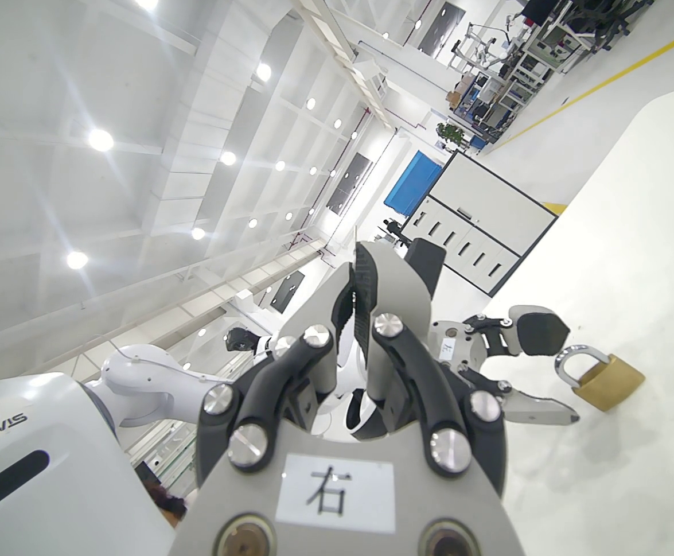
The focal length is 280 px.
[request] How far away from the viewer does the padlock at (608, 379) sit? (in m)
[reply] about 0.215 m
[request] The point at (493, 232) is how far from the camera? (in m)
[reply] about 1.984 m
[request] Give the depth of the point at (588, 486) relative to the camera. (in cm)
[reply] about 20.2 cm
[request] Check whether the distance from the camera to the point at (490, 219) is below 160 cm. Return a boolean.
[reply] false
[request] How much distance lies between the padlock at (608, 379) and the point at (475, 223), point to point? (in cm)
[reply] about 202.0 cm
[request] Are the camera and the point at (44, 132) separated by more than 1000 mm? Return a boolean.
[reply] true
